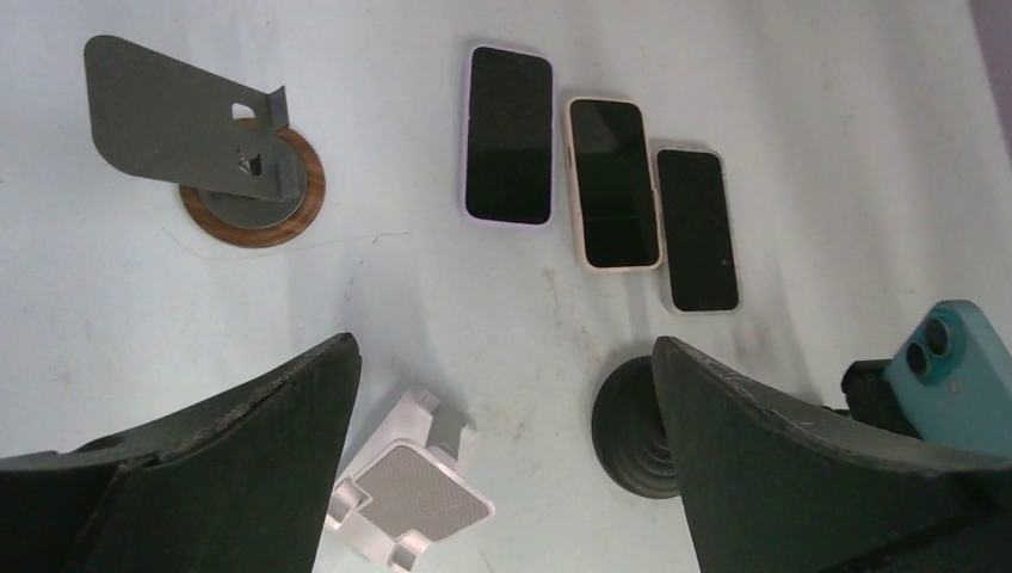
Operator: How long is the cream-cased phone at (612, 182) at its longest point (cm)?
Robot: 15.0 cm
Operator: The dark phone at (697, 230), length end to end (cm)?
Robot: 14.4 cm
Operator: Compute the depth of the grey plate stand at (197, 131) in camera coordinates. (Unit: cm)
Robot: 26.5 cm
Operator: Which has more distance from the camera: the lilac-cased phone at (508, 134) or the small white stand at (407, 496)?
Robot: the lilac-cased phone
